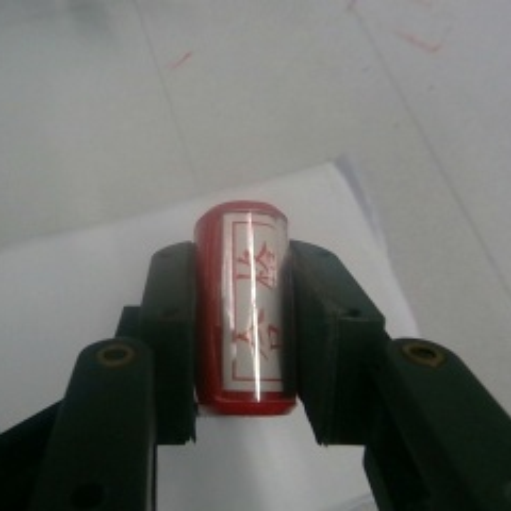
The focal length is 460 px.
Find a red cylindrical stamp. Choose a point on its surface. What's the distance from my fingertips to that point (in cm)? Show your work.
Where the fingertips would meet: at (236, 281), depth ≈ 11.2 cm
Red cylindrical stamp: at (245, 354), depth ≈ 8.7 cm
Forward = object depth − fingertip depth = 8.7 − 11.2 = -2.5 cm
Right of the fingertips ≈ 0.0 cm
Down from the fingertips ≈ 1.2 cm
Total distance = √(forward² + right² + down²) = √((-2.5)² + 0.0² + 1.2²) = 2.8 cm
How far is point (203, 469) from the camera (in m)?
0.135
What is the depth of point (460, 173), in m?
0.174
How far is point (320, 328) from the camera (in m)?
0.078
